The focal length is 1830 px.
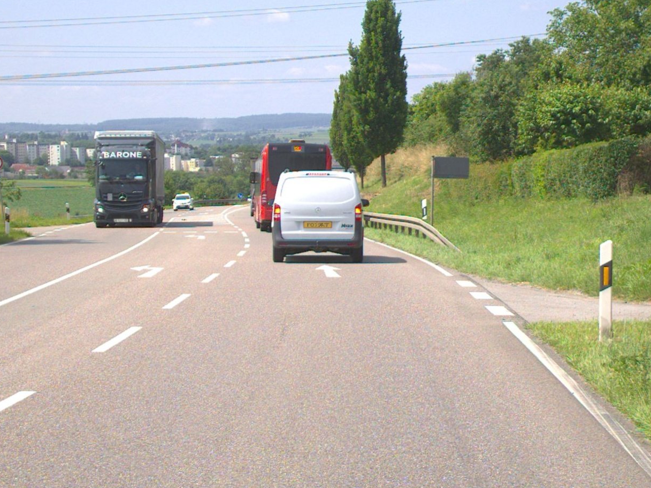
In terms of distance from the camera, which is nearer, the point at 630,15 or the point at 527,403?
the point at 527,403

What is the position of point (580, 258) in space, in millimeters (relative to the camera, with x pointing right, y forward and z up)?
(4538, 32618, -260)

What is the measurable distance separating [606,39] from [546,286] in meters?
47.6

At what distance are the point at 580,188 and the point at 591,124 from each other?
4.01m

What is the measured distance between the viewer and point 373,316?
22217 millimetres

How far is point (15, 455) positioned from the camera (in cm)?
1051

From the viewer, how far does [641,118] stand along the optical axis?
58.1m

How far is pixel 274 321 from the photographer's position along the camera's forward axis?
830 inches

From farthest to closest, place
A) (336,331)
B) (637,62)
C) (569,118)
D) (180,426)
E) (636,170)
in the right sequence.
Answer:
1. (637,62)
2. (569,118)
3. (636,170)
4. (336,331)
5. (180,426)

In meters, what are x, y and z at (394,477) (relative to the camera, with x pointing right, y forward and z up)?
(0.37, 9.74, -1.23)

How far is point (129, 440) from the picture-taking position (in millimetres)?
11095

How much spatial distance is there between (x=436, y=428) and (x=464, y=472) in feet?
6.27

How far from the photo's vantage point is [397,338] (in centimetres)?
1908

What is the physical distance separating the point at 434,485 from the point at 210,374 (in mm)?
5780

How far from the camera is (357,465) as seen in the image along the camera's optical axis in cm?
1003

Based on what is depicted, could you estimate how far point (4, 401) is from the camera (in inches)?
522

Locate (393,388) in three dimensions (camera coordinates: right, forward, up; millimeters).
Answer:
(528, 14180, -1111)

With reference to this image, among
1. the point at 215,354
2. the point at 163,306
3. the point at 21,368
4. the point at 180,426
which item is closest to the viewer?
the point at 180,426

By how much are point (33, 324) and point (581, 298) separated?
377 inches

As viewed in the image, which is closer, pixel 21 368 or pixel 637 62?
pixel 21 368

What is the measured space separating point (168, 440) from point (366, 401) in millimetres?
2430

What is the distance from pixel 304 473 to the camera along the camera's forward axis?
992 centimetres
